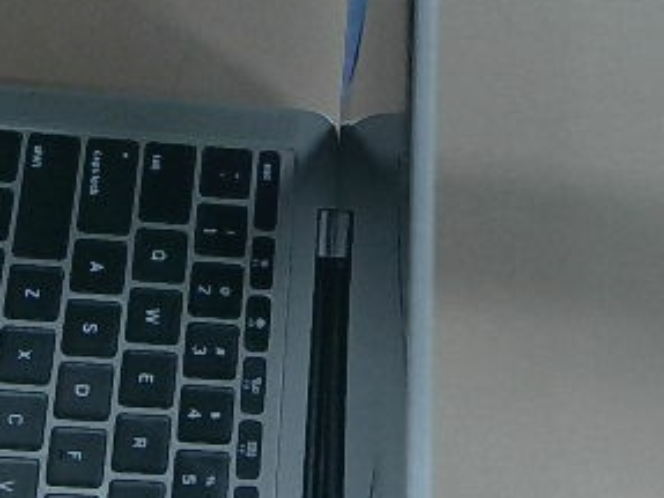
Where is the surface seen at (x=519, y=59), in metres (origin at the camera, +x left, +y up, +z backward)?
(-0.072, 0.072, -0.407)

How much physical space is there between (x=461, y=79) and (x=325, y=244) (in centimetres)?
8.5

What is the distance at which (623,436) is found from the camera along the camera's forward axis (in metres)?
0.389

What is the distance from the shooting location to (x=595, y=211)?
15.85 inches

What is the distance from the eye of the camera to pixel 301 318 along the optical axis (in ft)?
1.210

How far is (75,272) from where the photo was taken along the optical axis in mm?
354

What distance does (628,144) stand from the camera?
0.410m

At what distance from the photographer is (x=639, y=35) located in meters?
0.420

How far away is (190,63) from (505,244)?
131 millimetres

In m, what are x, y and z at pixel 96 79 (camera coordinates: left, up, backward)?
(0.082, 0.059, -0.371)

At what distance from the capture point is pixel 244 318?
1.197ft

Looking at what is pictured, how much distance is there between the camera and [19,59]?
1.200 feet

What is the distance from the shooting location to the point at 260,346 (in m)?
0.364

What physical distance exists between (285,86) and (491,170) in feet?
0.269

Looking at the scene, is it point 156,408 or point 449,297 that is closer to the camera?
point 156,408

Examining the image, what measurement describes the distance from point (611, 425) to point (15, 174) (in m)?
0.224

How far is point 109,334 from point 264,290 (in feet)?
0.174

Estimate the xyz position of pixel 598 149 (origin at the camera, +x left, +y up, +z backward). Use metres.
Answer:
(-0.101, 0.038, -0.407)

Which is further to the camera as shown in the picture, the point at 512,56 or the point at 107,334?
the point at 512,56

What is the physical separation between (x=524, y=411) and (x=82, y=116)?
184mm
